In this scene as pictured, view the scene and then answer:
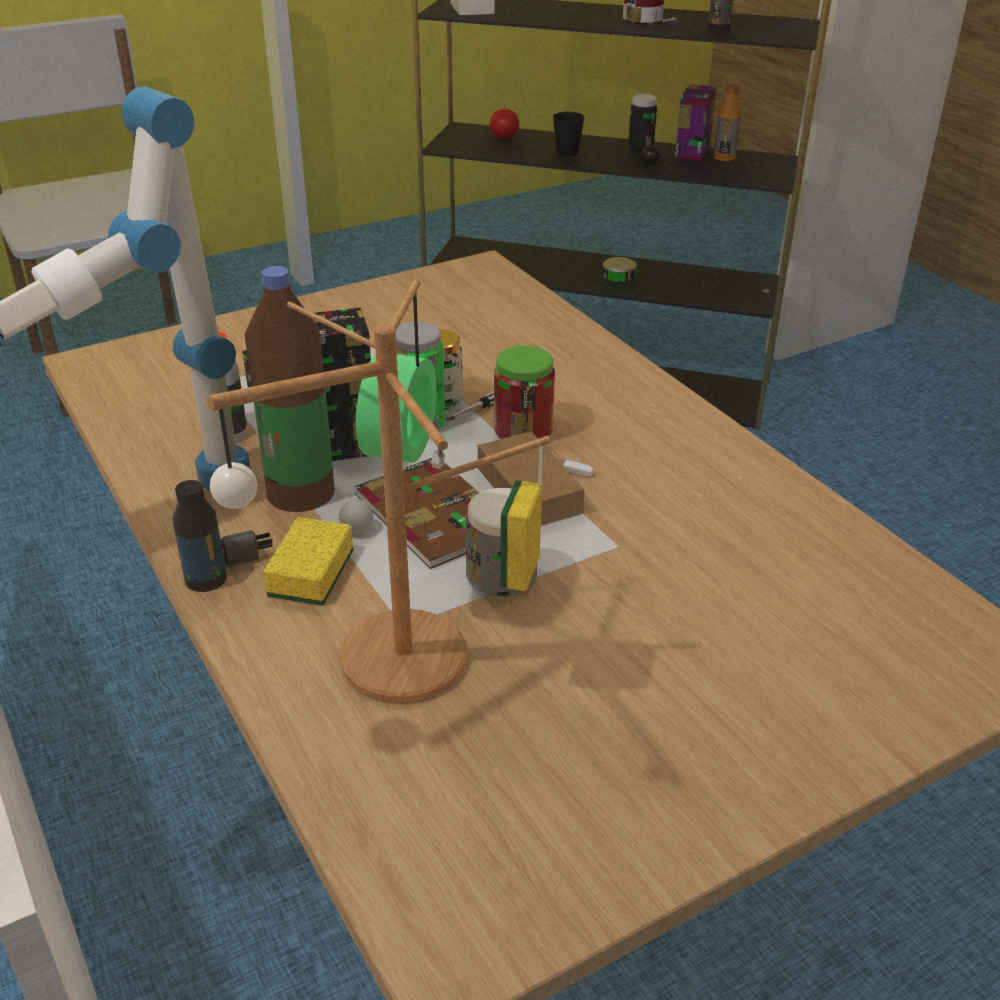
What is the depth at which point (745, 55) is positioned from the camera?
4176mm

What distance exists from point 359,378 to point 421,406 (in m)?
0.188

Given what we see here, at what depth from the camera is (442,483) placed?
1.504 meters

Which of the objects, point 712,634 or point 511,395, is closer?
point 712,634

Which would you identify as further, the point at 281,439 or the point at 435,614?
the point at 281,439

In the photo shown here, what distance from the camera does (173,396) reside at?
170.4 cm

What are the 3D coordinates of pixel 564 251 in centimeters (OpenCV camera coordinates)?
(17.0, -65.6, 305.0)

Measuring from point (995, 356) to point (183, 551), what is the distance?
2.653m

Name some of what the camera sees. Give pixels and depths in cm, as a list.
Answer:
- plug [577,468]: 153.7 cm

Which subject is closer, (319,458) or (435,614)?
(435,614)

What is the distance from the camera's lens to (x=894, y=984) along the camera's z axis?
1701 mm

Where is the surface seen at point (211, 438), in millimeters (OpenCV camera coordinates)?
(-368, -78, 1474)

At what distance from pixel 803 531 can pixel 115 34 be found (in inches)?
91.68

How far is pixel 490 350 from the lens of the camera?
1.823m

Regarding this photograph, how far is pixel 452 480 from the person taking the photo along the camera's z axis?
1.510 meters

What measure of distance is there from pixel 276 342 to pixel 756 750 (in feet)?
2.283

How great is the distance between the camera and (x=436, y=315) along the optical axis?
192.0 centimetres

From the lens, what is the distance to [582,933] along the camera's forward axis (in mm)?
987
